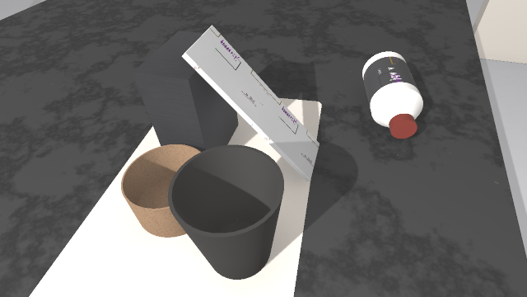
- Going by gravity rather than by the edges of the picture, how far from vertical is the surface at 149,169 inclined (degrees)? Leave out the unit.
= 0
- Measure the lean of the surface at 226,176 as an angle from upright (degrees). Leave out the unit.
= 8
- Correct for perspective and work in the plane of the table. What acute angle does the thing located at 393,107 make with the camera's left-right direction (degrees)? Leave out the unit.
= 84
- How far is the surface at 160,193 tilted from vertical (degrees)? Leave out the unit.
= 90
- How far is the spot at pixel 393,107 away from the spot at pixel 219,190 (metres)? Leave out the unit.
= 0.239
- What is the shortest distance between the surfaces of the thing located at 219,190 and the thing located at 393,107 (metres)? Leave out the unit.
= 0.189
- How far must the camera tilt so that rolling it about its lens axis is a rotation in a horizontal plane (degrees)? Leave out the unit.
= 46
